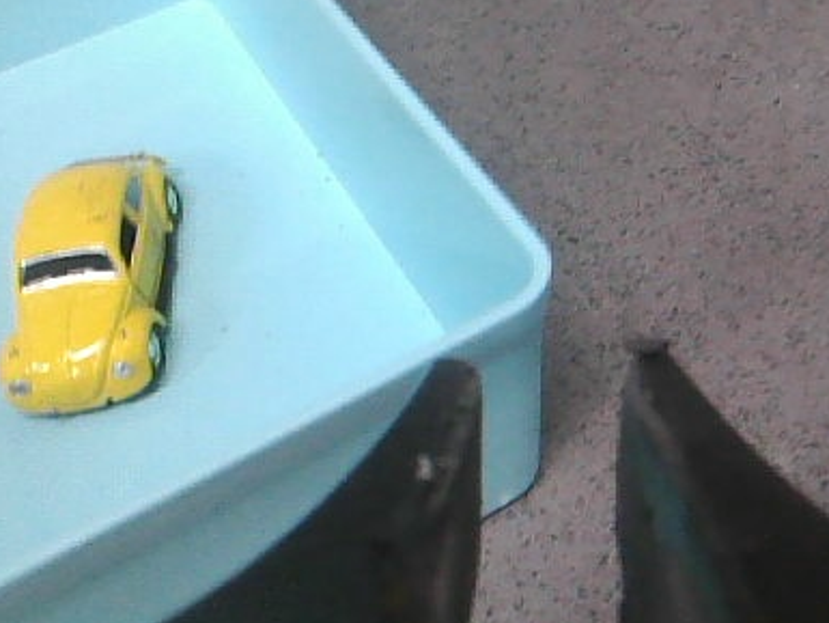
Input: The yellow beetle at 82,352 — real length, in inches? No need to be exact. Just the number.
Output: 3
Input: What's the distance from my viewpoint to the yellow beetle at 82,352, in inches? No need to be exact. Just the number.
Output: 13
